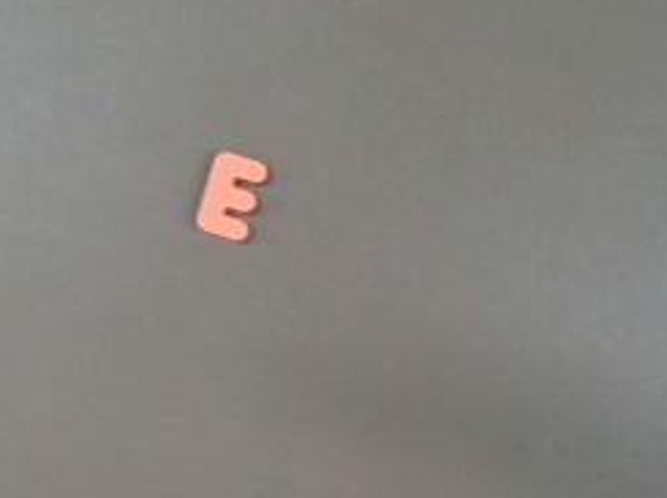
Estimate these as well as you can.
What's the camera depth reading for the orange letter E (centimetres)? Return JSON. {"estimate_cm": 40.8}
